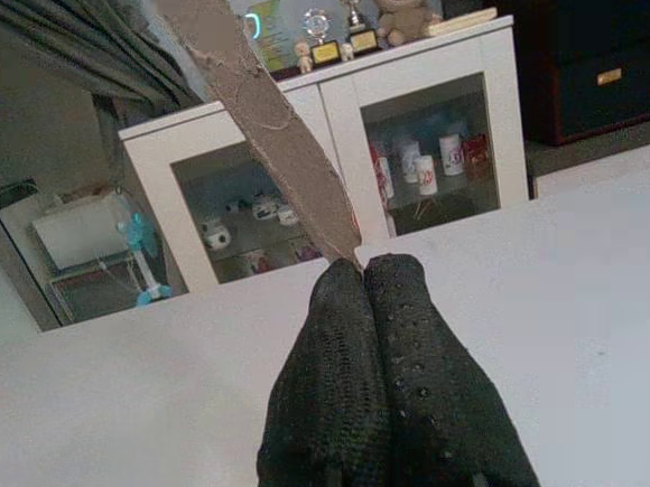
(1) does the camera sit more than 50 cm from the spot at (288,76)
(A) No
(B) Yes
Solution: (B)
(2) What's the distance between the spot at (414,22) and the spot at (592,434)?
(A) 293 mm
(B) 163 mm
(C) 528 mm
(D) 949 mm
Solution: (D)
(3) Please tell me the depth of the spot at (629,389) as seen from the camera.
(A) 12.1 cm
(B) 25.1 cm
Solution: (B)
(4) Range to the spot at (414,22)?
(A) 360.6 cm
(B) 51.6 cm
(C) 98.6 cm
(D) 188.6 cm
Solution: (C)
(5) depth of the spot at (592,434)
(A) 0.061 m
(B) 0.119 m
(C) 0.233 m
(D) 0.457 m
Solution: (C)
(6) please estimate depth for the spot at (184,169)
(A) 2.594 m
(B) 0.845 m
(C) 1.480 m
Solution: (B)
